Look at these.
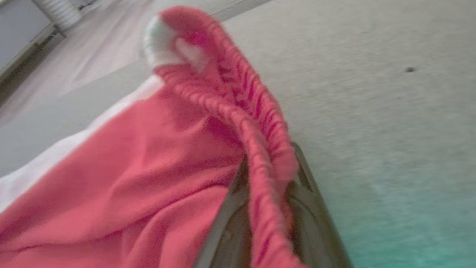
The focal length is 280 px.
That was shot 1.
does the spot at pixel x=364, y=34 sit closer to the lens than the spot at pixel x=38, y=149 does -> Yes.
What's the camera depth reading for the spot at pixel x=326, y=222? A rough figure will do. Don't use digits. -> Three inches.
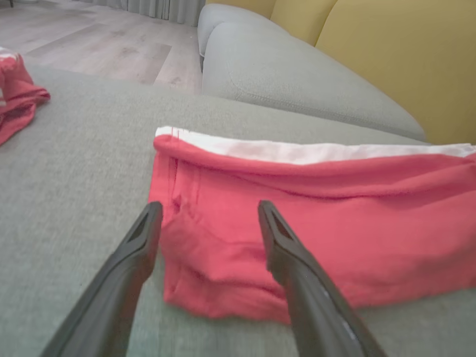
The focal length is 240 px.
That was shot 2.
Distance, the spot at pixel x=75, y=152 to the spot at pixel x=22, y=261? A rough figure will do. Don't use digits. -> Four inches.
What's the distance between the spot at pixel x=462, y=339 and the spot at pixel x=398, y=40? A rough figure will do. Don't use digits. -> Forty-one inches.
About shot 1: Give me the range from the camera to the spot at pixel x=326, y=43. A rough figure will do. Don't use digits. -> Seven inches.
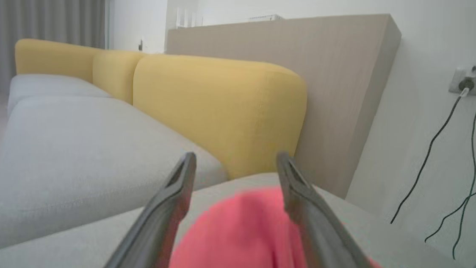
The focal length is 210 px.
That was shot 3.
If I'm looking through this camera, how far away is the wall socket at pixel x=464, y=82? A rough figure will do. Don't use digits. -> Twenty-seven inches.
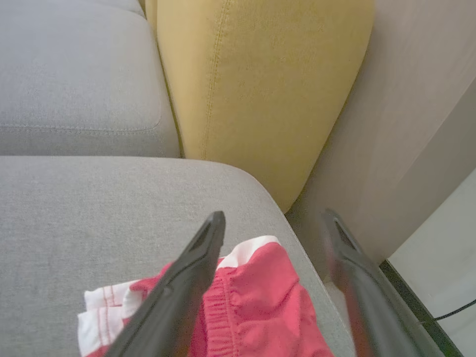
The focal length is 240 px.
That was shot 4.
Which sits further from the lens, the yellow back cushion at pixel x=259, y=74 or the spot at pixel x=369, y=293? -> The yellow back cushion at pixel x=259, y=74.
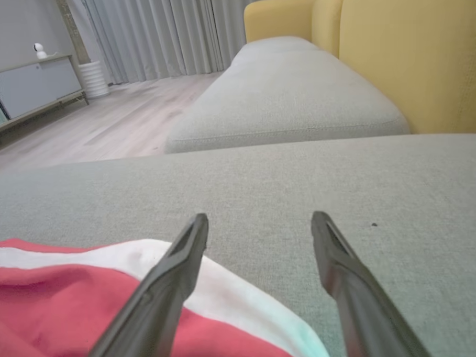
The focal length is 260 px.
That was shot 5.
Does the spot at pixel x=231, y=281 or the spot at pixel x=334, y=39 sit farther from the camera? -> The spot at pixel x=334, y=39.
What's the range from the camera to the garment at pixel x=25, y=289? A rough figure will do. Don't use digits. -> Six inches.
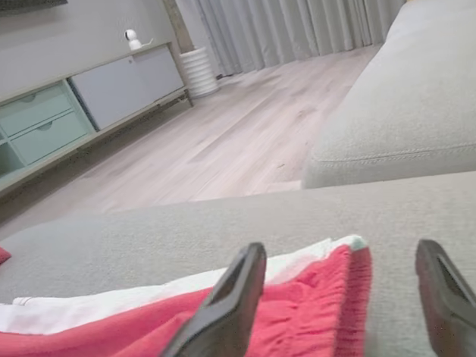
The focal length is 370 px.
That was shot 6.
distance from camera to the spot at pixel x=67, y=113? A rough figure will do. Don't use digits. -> Ninety-two inches.
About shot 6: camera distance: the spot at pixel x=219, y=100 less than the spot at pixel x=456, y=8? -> No.
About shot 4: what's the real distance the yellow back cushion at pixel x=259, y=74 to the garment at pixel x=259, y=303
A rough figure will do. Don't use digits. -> Fourteen inches.
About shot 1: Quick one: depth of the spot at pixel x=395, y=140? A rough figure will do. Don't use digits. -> Four inches.
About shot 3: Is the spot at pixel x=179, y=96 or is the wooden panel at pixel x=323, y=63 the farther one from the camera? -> The spot at pixel x=179, y=96.
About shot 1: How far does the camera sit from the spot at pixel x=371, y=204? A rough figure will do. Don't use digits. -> Four inches.
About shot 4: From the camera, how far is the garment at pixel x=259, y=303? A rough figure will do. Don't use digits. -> Seven inches.
